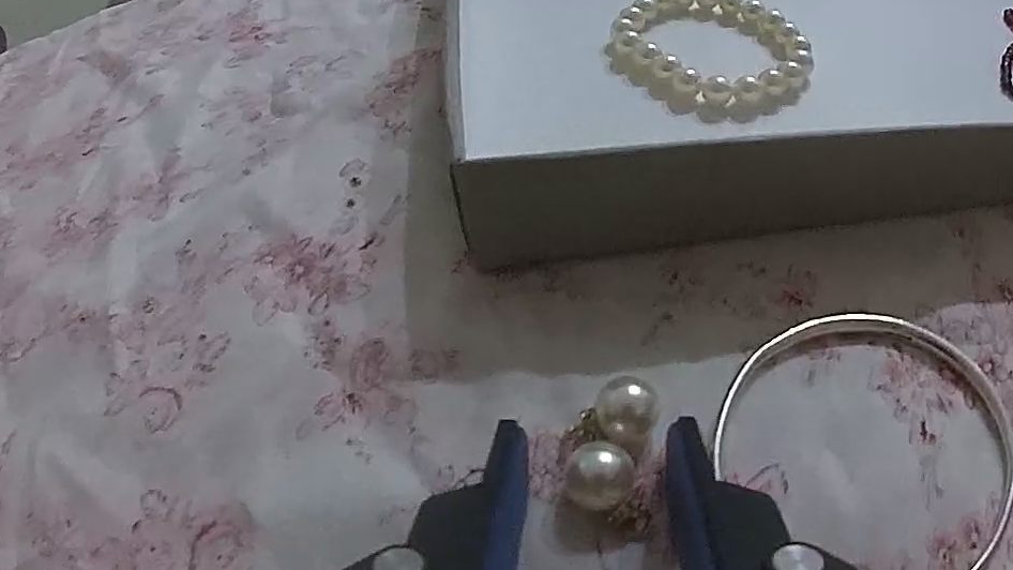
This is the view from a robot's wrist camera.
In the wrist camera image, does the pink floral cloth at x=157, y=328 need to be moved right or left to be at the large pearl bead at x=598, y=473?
right
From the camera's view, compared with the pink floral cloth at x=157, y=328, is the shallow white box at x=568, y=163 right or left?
right
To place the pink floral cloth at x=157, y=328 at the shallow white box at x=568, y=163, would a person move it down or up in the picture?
up
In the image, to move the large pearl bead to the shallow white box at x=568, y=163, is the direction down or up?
up
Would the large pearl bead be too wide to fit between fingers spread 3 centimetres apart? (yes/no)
No
